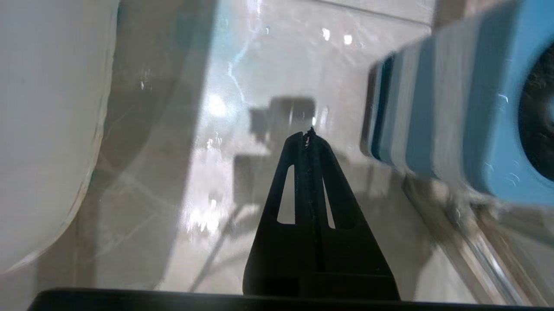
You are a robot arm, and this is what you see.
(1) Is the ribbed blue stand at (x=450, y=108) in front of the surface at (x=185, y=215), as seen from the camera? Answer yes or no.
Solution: Yes
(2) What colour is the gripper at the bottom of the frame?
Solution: The gripper is black.
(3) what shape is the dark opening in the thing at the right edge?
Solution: Round
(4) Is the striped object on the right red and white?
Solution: No, it's blue and white.
